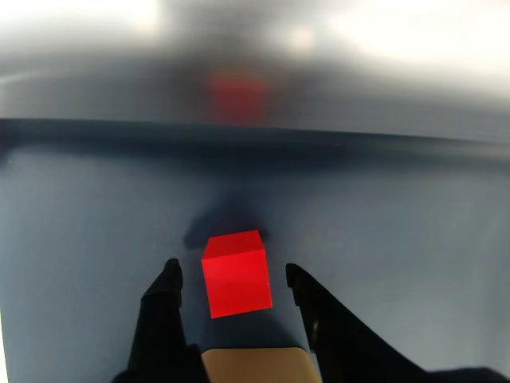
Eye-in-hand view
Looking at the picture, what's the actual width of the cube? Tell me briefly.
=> The cube: about 33 mm.
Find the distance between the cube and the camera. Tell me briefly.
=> The camera is 103 mm from the cube.
